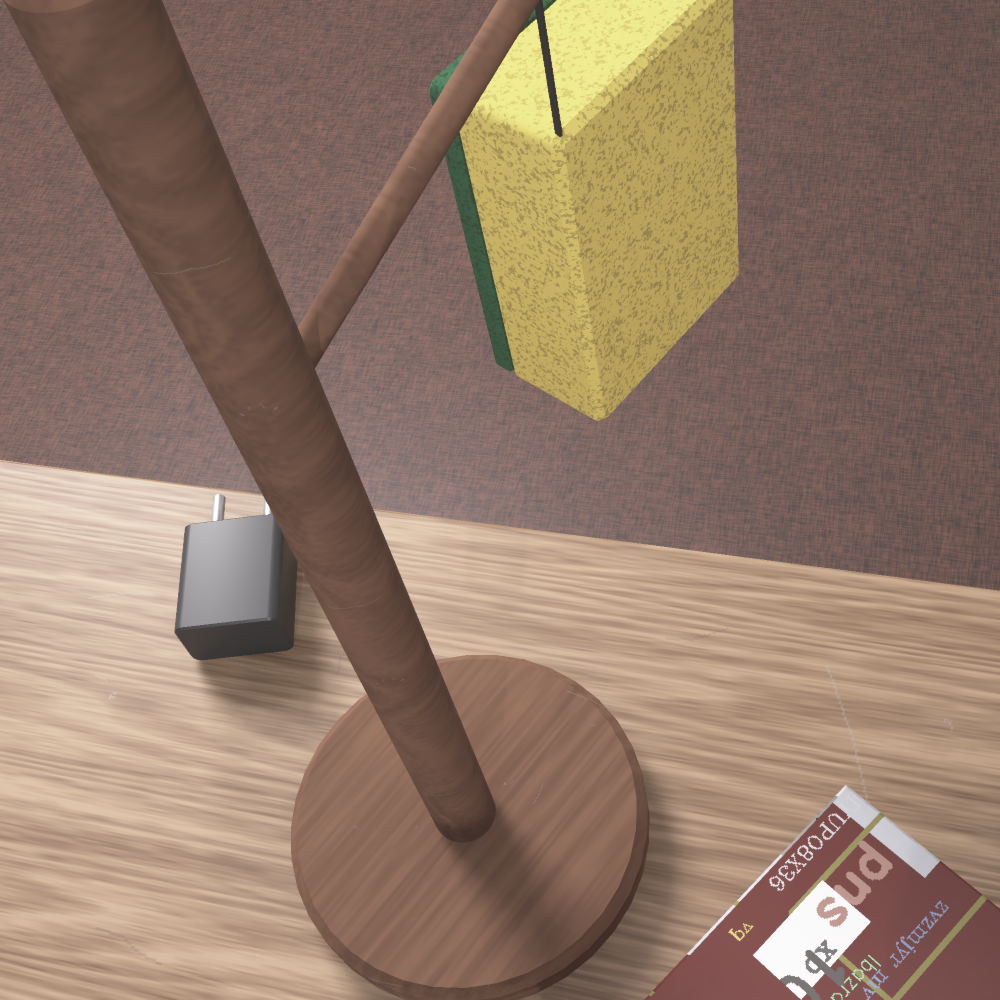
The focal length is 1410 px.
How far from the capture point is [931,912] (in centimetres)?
32.9

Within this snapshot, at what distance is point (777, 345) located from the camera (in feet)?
4.488

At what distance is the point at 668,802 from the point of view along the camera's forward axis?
1.406 ft

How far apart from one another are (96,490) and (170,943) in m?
0.180

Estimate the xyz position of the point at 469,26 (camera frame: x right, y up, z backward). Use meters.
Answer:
(-0.037, 0.575, -1.713)

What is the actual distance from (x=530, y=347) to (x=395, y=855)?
16.0cm

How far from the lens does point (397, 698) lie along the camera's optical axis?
33.7 centimetres

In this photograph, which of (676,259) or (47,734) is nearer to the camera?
(676,259)

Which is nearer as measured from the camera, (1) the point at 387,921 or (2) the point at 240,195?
(2) the point at 240,195

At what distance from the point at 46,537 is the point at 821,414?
36.41 inches

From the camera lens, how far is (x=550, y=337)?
350 mm

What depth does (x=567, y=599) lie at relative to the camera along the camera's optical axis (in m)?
0.473

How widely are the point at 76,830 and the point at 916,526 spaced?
930 mm

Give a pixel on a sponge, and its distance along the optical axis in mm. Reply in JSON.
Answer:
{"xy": [603, 193], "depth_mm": 311}

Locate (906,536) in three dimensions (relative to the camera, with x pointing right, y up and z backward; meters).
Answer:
(0.354, -0.032, -1.229)

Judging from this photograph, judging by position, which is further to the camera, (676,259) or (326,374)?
(326,374)

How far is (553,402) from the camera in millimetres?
1372

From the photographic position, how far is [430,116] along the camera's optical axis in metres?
0.256
